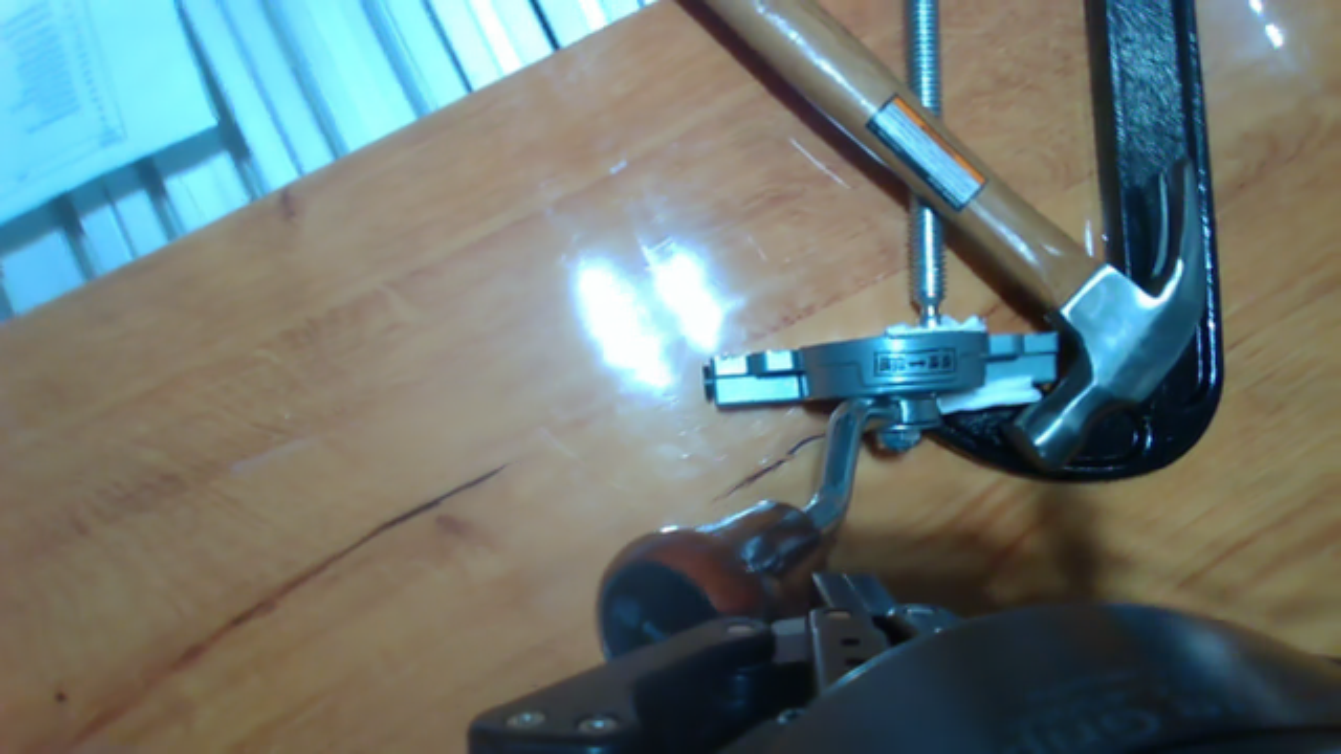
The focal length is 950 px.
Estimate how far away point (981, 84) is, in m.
0.446
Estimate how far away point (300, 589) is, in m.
0.447
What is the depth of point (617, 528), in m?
0.444
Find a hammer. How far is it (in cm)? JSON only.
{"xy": [1128, 325], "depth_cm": 39.4}
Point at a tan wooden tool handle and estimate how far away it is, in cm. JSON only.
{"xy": [826, 63], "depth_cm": 40.3}
